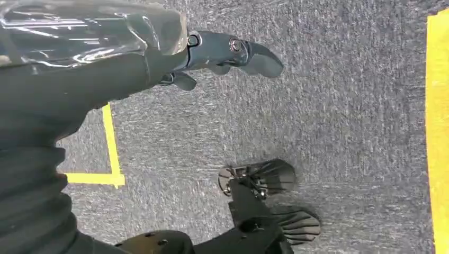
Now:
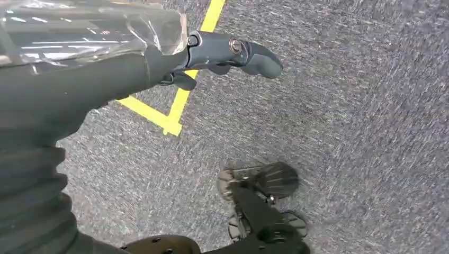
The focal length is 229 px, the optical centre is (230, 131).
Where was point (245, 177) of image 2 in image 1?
[244, 174]
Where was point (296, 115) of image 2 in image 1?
[296, 111]
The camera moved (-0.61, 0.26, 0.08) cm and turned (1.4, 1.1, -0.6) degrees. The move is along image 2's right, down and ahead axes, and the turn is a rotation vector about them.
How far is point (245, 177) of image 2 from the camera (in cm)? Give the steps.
Same point in image 1: (244, 174)
Lens distortion: small
With the camera's turn undone = (244, 174) rotated by (-1.4, -1.1, 0.6) degrees = (239, 180)
Shift in x = 239 - 245 = -6 px, too small to triangulate
Estimated depth ≈ 36.6 cm
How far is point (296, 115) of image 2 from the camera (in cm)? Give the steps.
Same point in image 1: (296, 111)
Lens distortion: small
With the camera's turn undone = (296, 111) rotated by (-1.4, -1.1, 0.6) degrees = (291, 117)
Shift in x = 291 - 296 = -5 px, too small to triangulate
Estimated depth ≈ 34.9 cm
